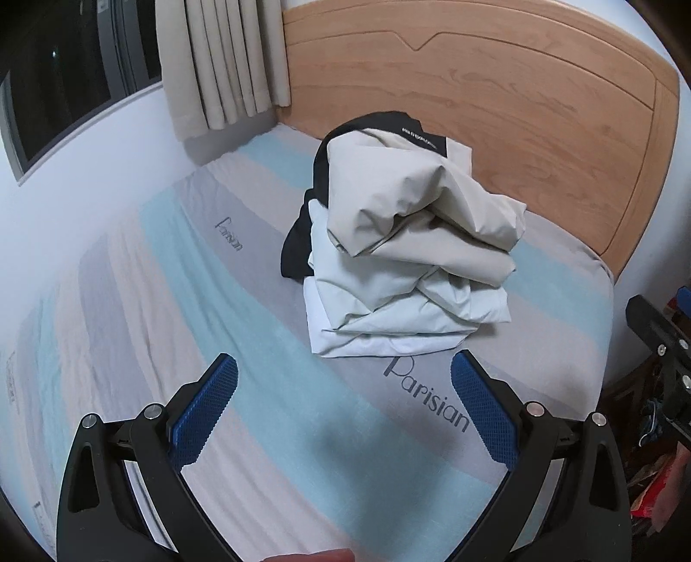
Input: At what distance from the camera does point <220, 159> appear? [inches]
Output: Around 30.8 inches.
Input: How much extra depth does point <246, 266> have over point <434, 232>? [inches]
Output: Around 8.7 inches.
Input: Work out which of the striped bed sheet @ <242, 346> and point <255, 239> is closer to the camera.
Output: The striped bed sheet @ <242, 346>.
Input: Point <366, 439> or point <523, 293>, which one's closer?
Output: Point <366, 439>.
Input: I'd like the distance from the camera to the wooden headboard @ <496, 100>. [inches]
Output: Around 15.2 inches.
Input: From where this photo was taken, how far away is point <479, 294>? [inches]
Output: Around 11.5 inches.
Input: How far is it from the striped bed sheet @ <242, 346> over to the wooden headboard @ <496, 100>? [inches]
Output: Around 26.1 inches.
Input: Let me check the distance from point <246, 266> to point <434, 232>. [inches]
Output: Around 13.8 inches.
